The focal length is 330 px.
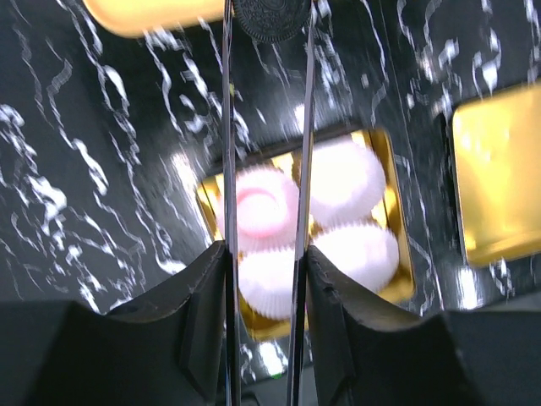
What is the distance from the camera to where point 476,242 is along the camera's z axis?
364 millimetres

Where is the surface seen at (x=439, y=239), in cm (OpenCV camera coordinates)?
(18.6, 3.7, 36.2)

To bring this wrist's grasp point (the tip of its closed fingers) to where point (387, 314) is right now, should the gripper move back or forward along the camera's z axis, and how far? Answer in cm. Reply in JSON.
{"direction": "back", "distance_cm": 7.8}

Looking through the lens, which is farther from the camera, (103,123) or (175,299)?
(103,123)

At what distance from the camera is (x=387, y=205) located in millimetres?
324

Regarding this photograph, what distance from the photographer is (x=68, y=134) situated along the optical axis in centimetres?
30.4

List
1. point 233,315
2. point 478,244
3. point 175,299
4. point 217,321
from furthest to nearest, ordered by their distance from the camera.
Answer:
point 478,244, point 233,315, point 217,321, point 175,299

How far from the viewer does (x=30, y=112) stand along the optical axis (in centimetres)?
29.6

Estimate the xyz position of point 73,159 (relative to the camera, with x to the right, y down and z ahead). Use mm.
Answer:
(-189, -44, 311)

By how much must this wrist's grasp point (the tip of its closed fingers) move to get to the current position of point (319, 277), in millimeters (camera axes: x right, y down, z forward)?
(17, 3, -47)

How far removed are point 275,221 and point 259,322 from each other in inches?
4.23

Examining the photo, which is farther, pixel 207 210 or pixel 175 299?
pixel 207 210

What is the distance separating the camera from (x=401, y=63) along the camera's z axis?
0.305 m

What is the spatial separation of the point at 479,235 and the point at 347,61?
239mm

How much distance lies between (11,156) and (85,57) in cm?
11.9

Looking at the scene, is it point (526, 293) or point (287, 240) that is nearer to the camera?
point (287, 240)

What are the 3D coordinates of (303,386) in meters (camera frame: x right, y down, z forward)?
(0.039, 0.225, 0.407)

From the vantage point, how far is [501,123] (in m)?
0.326

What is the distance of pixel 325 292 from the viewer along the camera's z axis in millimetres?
92

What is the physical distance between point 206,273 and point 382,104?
27.4 cm

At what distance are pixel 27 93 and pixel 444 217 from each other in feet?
1.396

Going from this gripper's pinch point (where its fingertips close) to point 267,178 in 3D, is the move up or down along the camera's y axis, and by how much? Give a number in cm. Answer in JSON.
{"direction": "up", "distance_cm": 4.5}

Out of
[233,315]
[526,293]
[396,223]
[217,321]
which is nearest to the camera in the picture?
[217,321]

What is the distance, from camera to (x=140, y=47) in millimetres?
287

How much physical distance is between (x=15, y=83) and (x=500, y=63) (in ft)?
1.461

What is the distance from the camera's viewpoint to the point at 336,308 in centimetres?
7.8

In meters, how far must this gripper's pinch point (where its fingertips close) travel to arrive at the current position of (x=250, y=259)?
0.180
